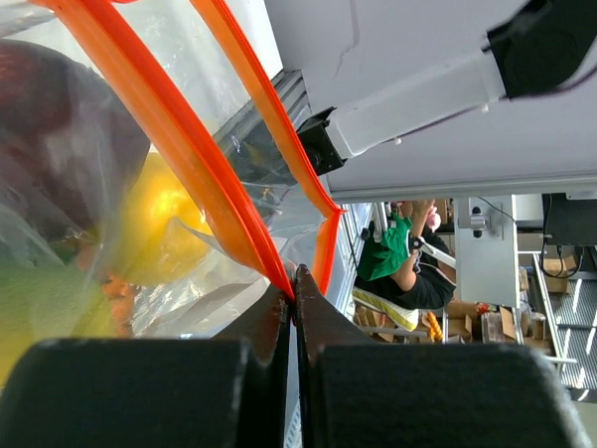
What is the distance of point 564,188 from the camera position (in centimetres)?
74.7

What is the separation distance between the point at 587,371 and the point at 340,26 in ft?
15.097

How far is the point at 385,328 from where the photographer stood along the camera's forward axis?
14.341 feet

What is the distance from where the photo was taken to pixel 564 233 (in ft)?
2.880

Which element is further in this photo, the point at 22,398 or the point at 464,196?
the point at 464,196

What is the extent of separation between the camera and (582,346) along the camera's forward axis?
3979 mm

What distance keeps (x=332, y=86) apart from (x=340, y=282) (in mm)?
472

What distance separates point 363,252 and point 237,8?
114.9cm

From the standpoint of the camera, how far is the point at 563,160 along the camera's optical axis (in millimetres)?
741

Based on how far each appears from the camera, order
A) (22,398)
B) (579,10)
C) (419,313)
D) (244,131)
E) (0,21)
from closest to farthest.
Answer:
(22,398) < (0,21) < (579,10) < (244,131) < (419,313)

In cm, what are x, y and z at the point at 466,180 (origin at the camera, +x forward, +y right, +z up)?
(82.7, 35.8, 9.3)

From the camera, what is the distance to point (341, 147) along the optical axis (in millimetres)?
483

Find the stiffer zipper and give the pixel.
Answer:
[174, 153]

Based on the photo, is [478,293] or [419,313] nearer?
[478,293]

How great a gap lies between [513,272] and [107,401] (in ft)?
3.868

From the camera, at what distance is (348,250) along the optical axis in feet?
3.497

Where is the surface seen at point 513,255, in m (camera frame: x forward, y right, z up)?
(1.037, 0.576, -0.085)

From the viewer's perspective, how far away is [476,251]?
3.593 ft
